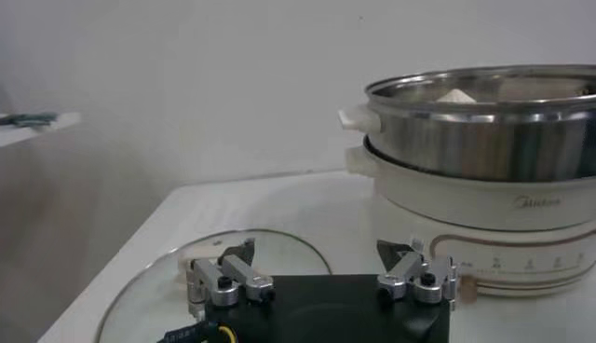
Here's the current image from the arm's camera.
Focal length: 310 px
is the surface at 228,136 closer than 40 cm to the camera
no
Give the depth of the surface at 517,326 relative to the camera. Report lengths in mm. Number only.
307
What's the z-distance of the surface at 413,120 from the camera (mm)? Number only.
312
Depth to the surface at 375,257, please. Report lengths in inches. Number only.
17.1
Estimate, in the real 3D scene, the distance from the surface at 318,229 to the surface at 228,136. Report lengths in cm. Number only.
33.2
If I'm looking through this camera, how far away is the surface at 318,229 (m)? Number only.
0.516
